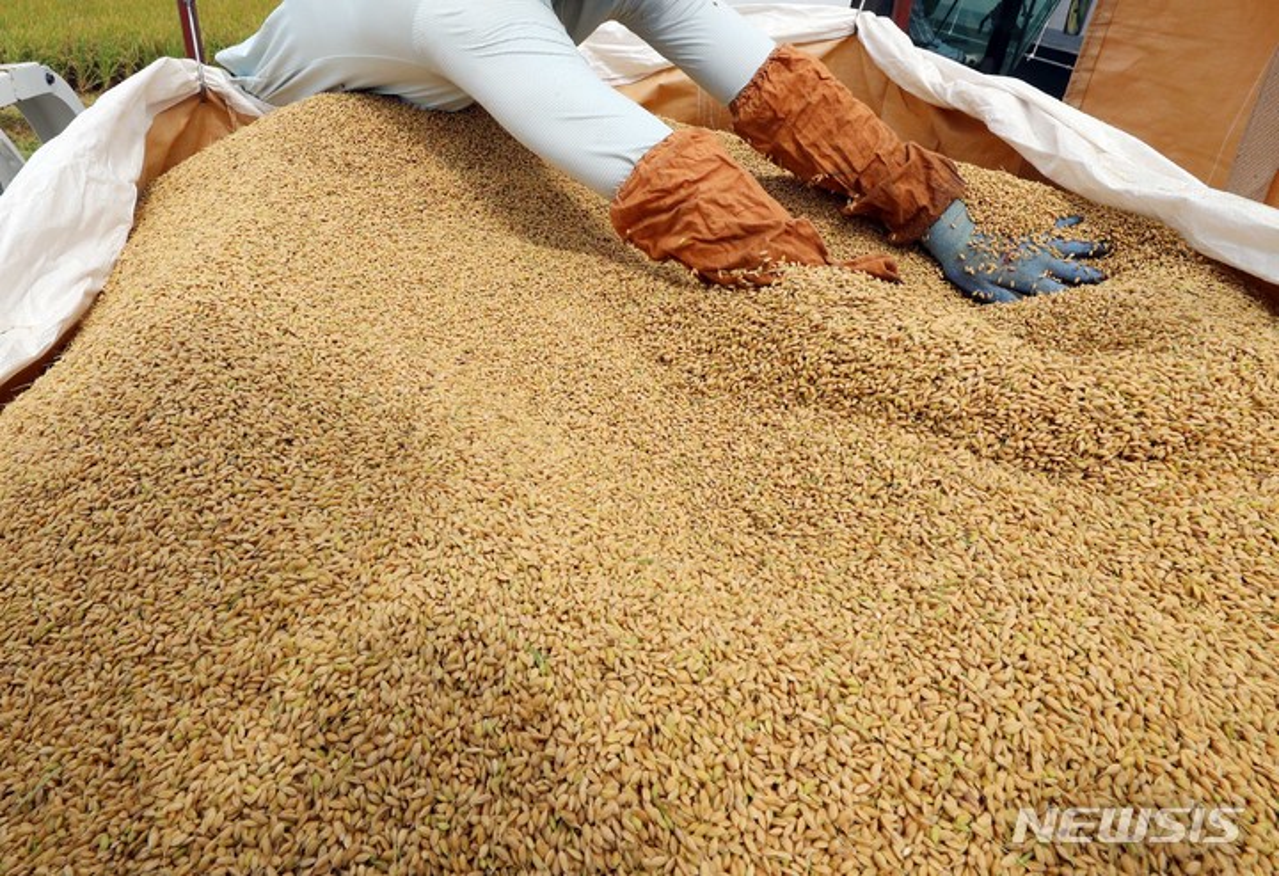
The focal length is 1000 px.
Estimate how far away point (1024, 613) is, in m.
0.568
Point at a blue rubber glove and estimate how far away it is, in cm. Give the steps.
Position in the image: (1008, 258)
Edges: (921, 244), (1104, 274)
Apparent size = sqrt((1104 - 921)^2 + (274 - 244)^2) = 185 px
Physical size ≈ 17.0 cm
Distance from the camera = focal length * physical size / apparent size = 1000 * 17.0 / 185 = 91.9 cm
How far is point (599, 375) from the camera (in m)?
0.762
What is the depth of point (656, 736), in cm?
52.2
